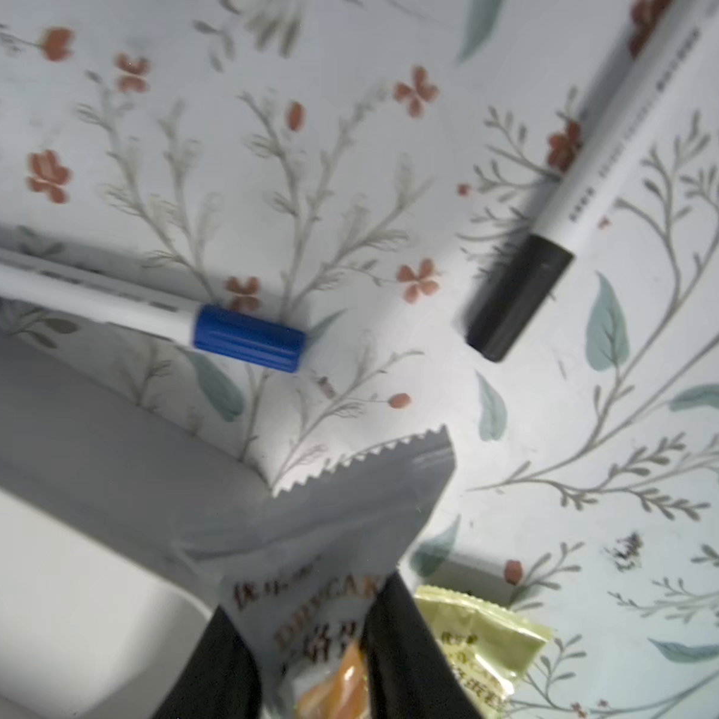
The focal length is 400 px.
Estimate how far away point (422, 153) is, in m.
0.131
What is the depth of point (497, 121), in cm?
12.7
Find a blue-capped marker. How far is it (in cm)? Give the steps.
Location: (111, 304)
Endpoints: (99, 322), (111, 279)
Apparent span = sqrt((111 - 99)**2 + (322 - 279)**2) = 45 px
Actual span ~ 1.5 cm
Depth = focal length * actual span / apparent span = 400 * 1.5 / 45 = 13.3 cm
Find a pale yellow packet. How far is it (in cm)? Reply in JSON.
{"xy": [480, 642], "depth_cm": 15.9}
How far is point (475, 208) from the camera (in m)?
0.134
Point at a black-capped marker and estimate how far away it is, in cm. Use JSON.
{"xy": [591, 186], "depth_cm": 11.6}
